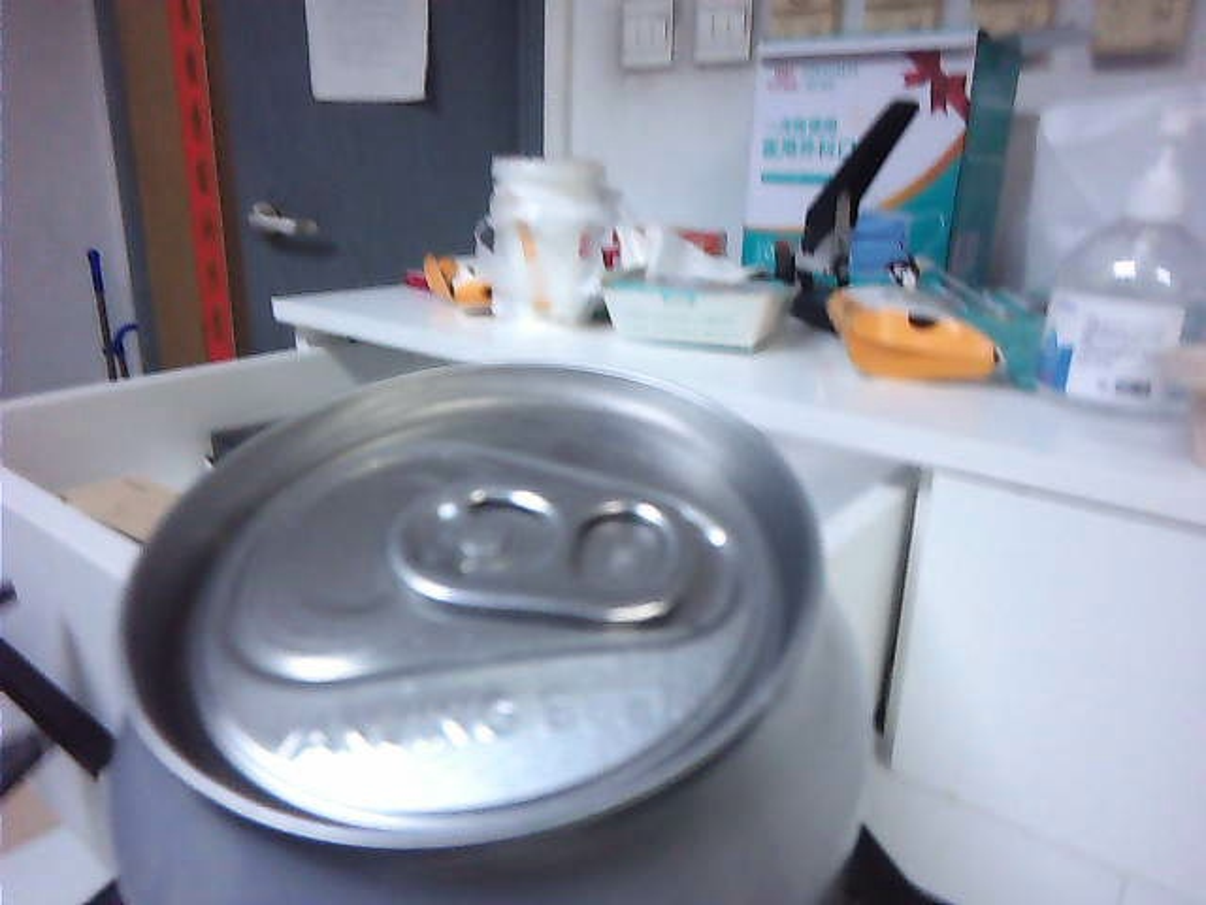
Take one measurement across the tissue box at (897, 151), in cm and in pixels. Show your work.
True size ≈ 26.9 cm
Edges: (752, 140), (1002, 160)
Apparent size = √((1002 - 752)² + (160 - 140)²) = 251 px
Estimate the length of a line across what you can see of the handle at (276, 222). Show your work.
True size ≈ 11.2 cm
Edges: (251, 212), (309, 235)
Apparent size = √((309 - 251)² + (235 - 212)²) = 62 px
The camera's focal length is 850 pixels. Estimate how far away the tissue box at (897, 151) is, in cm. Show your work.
Depth = focal length × true size / apparent size = 850 × 26.9 / 251 = 91.1 cm
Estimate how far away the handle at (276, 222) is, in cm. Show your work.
Depth = focal length × true size / apparent size = 850 × 11.2 / 62 = 153.5 cm
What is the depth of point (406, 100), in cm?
144.6
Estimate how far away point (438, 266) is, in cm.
76.0
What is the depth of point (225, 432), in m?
0.709
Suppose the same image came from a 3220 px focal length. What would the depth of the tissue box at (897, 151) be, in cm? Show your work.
Depth = focal length × true size / apparent size = 3220 × 26.9 / 251 = 345.1 cm
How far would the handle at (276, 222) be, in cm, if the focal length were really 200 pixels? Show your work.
Depth = focal length × true size / apparent size = 200 × 11.2 / 62 = 36.1 cm
